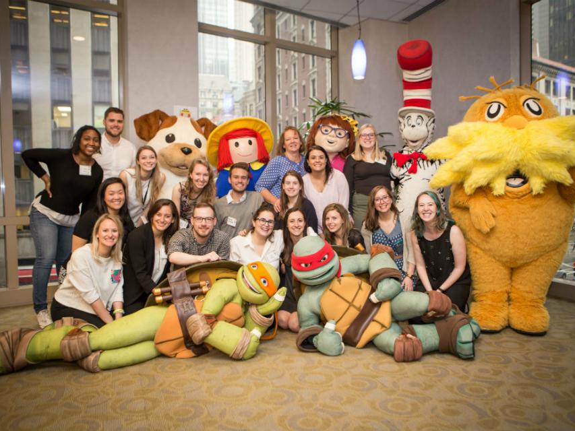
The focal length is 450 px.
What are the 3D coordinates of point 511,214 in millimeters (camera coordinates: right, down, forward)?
(1407, -6, 2797)

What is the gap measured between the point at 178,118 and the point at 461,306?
266cm

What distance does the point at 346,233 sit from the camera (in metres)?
3.06

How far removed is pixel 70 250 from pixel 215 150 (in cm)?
136

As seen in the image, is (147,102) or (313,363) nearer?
(313,363)

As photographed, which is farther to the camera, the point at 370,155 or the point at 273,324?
the point at 370,155

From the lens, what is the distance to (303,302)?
8.74 feet

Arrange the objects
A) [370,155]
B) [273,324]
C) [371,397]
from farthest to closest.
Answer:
1. [370,155]
2. [273,324]
3. [371,397]

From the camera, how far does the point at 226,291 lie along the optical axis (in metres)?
2.54

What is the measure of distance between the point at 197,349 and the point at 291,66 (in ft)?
12.8

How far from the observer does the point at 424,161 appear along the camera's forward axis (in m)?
3.51

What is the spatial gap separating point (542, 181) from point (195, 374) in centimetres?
227

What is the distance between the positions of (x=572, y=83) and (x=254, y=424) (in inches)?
159

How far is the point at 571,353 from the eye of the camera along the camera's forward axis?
247 centimetres

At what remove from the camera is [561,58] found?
404 centimetres

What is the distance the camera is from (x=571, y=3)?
391 cm

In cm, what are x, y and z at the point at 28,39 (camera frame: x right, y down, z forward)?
(-231, -157, 402)

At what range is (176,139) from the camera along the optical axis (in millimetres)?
3678

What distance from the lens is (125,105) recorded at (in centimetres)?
416

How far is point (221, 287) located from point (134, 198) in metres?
1.17

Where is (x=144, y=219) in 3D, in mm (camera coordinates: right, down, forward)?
(-1000, 26, 3142)

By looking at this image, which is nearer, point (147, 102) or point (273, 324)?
point (273, 324)

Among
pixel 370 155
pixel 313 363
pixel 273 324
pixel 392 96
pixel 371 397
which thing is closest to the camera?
pixel 371 397
